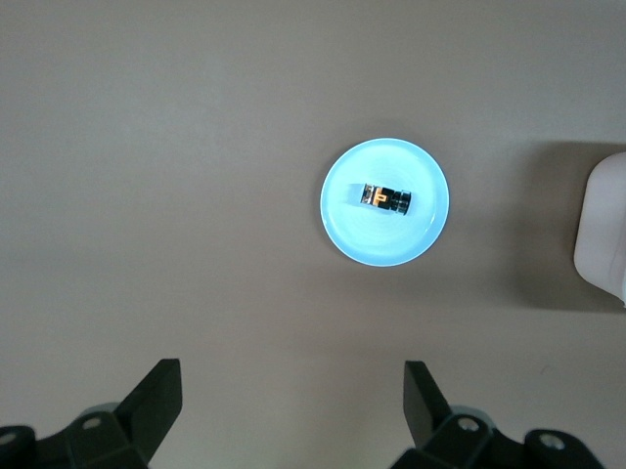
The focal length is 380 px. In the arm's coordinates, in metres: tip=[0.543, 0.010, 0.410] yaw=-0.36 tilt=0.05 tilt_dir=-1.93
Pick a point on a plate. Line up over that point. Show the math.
Plate: pixel (377, 236)
Spot straight below the gripper: (309, 241)
Error right in the picture: about 0.101 m
Error up in the picture: about 0.005 m
Picture right, in the arm's axes = (cos(yaw), sin(yaw)) = (cos(-0.36), sin(-0.36)) = (0.936, -0.352)
Picture up, in the arm's axes = (-sin(yaw), cos(yaw)) = (0.352, 0.936)
Move = error right * picture right + error up * picture up = 0.101 * (0.936, -0.352) + 0.005 * (0.352, 0.936) = (0.096, -0.031) m
Goal = tip + move = (0.543, 0.010) + (0.096, -0.031) = (0.639, -0.021) m
Length of the move = sqrt(0.096^2 + (-0.031)^2) = 0.101 m
Lined up to begin with (within 0.02 m)? 0.101 >= 0.02, so no
